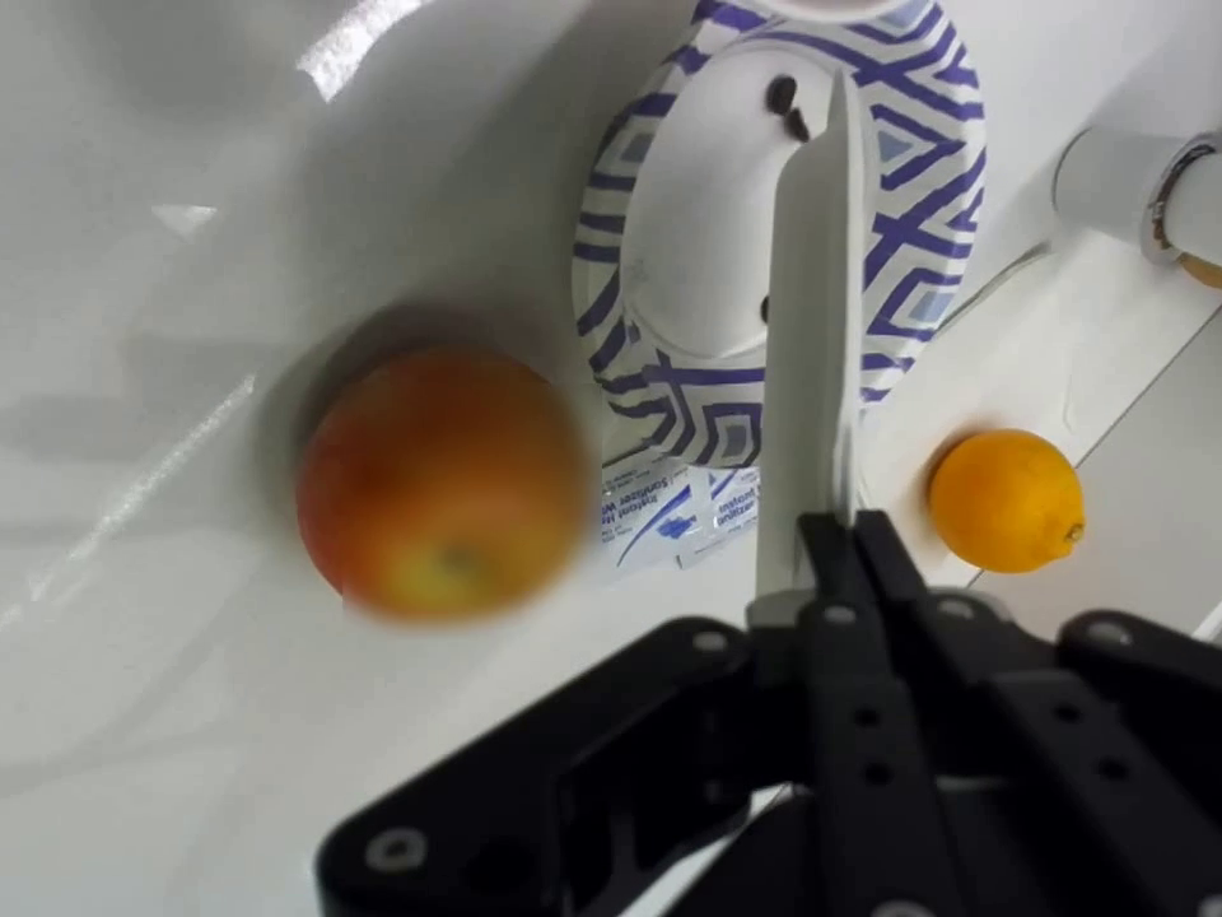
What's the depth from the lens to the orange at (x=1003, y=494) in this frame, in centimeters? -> 40.7 cm.
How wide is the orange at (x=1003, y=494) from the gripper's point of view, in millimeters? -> 66 mm.
